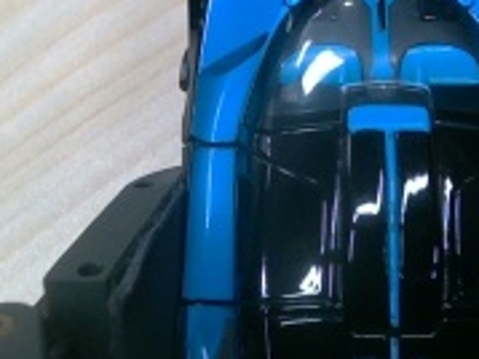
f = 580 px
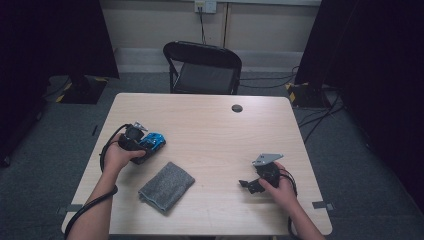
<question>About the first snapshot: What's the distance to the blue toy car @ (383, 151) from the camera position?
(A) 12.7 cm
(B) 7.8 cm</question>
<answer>B</answer>
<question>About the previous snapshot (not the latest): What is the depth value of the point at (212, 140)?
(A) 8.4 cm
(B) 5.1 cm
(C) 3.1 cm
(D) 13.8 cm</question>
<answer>A</answer>
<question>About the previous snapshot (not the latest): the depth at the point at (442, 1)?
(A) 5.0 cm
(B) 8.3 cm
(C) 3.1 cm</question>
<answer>B</answer>
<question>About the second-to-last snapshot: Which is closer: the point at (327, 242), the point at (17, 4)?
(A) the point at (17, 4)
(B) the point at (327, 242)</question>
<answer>B</answer>
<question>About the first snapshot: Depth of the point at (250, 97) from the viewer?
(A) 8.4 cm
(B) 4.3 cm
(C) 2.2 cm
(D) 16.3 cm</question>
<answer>A</answer>
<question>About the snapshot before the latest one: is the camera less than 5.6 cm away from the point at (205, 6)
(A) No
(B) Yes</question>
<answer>A</answer>
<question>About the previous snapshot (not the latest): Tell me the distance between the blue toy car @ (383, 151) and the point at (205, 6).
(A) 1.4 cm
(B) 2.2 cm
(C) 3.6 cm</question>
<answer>C</answer>
